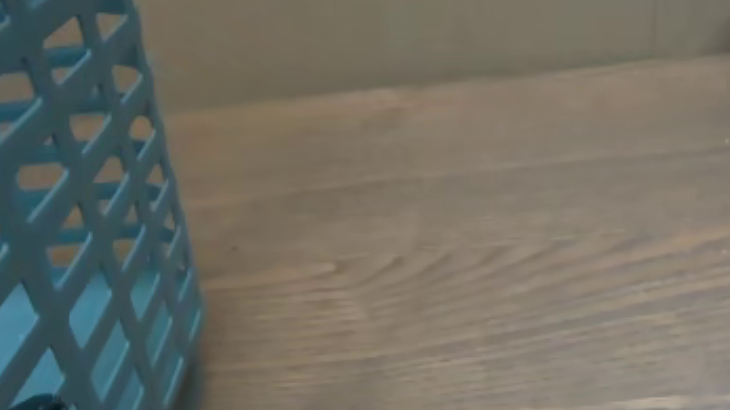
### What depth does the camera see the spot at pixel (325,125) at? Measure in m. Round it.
Roughly 0.58 metres

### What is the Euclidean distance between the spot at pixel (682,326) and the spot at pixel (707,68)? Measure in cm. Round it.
Roughly 32 centimetres

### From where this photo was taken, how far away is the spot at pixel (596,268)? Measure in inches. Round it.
Roughly 14 inches

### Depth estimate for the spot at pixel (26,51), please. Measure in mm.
Roughly 186 millimetres

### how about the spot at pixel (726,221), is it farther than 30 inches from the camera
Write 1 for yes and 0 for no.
0

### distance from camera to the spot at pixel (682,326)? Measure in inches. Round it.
Roughly 13 inches

